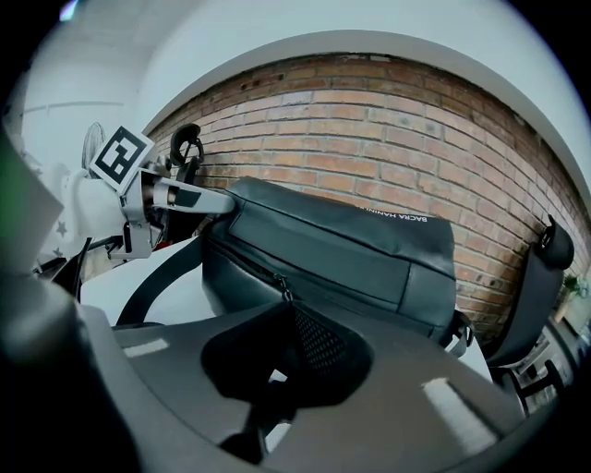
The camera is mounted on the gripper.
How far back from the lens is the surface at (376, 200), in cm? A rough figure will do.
Roughly 39 centimeters.
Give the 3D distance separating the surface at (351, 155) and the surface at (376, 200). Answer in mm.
Roughly 157 millimeters.
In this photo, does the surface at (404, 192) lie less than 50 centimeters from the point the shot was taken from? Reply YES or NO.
YES.
